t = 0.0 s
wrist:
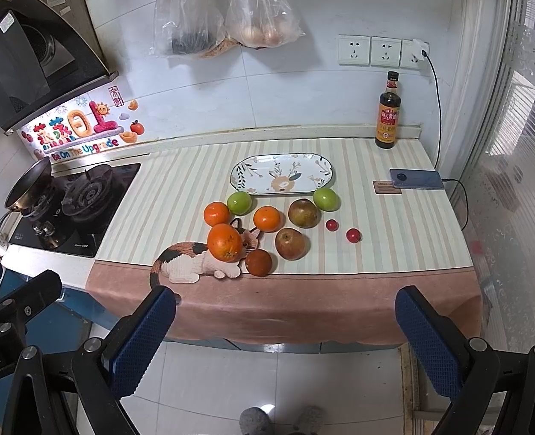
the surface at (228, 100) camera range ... 75.7 centimeters
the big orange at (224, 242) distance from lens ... 54.1 centimeters
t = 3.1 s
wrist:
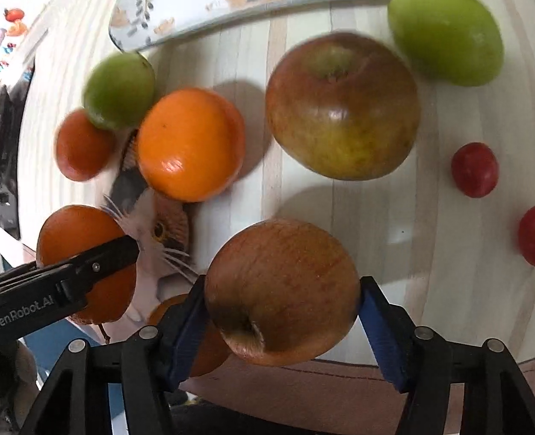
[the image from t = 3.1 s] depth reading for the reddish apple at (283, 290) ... 8.4 centimeters
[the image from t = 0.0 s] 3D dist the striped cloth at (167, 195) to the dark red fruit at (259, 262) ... 40.0 centimeters
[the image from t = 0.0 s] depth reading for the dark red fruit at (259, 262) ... 52.4 centimeters
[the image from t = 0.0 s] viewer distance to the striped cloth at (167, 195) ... 75.8 centimeters
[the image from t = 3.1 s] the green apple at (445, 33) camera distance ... 6.9 centimeters
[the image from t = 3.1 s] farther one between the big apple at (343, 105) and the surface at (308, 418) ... the surface at (308, 418)
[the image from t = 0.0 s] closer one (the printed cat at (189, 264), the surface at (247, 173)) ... the printed cat at (189, 264)
